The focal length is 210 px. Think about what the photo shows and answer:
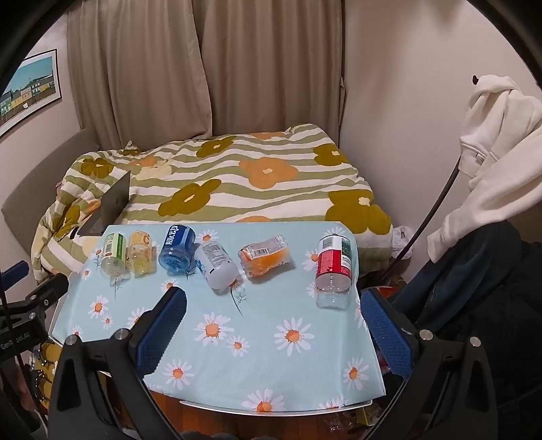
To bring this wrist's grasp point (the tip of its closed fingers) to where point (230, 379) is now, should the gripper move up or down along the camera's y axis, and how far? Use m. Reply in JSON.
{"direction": "down", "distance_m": 0.193}

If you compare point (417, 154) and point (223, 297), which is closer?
point (223, 297)

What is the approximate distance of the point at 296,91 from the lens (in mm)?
1341

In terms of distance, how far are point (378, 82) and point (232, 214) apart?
103.3cm

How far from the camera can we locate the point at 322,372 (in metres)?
0.261

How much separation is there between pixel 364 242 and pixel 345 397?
46.3 cm

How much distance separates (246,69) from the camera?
3.781ft

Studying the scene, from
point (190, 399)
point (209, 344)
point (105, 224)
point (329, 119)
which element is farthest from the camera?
point (329, 119)

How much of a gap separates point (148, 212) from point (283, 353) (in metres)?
0.852

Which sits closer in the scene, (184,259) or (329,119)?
(184,259)

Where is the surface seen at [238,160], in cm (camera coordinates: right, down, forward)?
(-17.5, -36.4, 103.5)

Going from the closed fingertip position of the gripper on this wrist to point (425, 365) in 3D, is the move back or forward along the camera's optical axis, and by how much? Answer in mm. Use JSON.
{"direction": "back", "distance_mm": 83}

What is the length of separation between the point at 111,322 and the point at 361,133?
1455 mm

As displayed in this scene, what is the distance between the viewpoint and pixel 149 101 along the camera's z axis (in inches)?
46.10

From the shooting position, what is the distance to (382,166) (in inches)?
37.57

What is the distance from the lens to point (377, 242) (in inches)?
23.59

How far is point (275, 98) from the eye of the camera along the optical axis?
135.5cm

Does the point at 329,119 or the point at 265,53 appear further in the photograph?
the point at 329,119

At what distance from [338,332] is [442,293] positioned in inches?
8.13

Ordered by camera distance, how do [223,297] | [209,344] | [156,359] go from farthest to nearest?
1. [223,297]
2. [209,344]
3. [156,359]

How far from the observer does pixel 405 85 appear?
1.996ft

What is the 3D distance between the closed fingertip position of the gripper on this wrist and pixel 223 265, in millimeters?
233

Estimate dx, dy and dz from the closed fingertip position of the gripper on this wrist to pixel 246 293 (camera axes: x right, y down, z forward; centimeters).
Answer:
(-4.7, 8.0, 23.9)

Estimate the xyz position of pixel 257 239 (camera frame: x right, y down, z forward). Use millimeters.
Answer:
(-33, 20, 464)

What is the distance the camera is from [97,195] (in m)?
0.919

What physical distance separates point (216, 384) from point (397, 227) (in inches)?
35.64

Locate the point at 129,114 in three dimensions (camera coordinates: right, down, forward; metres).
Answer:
(-1.186, -0.962, 1.224)
